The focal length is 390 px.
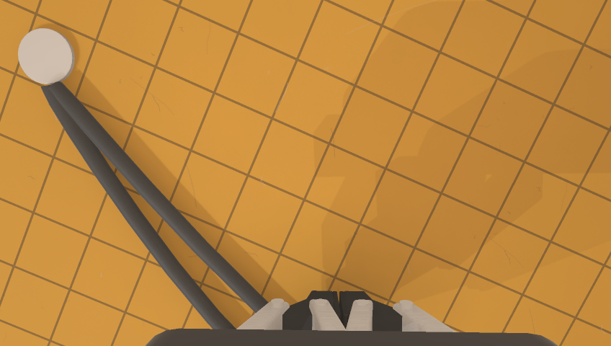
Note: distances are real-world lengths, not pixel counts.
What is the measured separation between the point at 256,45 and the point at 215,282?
3.75 inches

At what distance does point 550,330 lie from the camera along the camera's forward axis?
15.8 cm

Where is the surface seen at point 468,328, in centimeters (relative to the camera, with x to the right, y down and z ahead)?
(6.7, 6.4, 15.8)

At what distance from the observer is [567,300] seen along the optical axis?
6.16 inches

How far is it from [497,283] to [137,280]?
0.479 feet

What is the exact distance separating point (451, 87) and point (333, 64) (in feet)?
0.151

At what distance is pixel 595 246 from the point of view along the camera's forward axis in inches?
6.06

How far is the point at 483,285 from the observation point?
15.6 cm

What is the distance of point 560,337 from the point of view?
158 millimetres

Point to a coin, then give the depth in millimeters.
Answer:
(46, 56), 145 millimeters

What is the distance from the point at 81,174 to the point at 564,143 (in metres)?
0.190

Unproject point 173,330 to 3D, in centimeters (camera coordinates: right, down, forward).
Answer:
(-3.4, 4.0, 9.8)

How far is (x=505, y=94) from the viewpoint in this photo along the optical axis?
5.81 inches

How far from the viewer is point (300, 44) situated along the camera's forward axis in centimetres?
14.6

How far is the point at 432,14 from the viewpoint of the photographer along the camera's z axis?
14.4 cm
